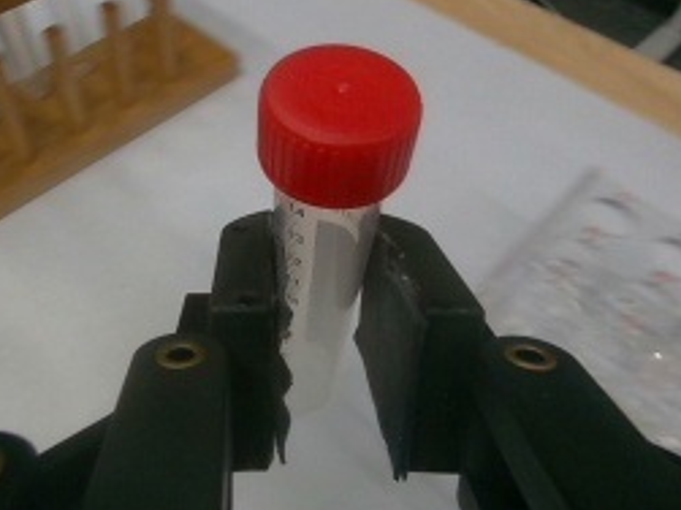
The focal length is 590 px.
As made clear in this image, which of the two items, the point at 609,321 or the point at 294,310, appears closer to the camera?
the point at 294,310

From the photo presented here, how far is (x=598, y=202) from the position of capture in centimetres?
22.3

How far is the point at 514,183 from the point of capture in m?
0.323

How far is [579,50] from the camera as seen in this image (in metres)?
0.438

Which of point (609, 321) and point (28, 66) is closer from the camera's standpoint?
point (609, 321)

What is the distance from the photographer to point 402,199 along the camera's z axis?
30.6cm

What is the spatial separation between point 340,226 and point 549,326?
0.132 metres

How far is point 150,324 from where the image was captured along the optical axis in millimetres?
244

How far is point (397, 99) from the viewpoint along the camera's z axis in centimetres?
6.2

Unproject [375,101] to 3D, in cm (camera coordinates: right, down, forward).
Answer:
(0.3, -1.6, 6.1)

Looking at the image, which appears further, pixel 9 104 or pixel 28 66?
pixel 28 66

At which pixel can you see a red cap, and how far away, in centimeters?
(335, 180), 6.1 centimeters

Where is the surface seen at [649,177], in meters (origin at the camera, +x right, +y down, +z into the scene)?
(0.164, -0.042, 0.339)

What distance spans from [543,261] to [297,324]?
5.07 inches

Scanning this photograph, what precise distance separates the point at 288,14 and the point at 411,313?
1.176 ft

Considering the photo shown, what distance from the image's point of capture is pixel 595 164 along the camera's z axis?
34.0cm

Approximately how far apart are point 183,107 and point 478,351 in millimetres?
283

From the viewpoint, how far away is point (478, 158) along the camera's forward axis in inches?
13.00
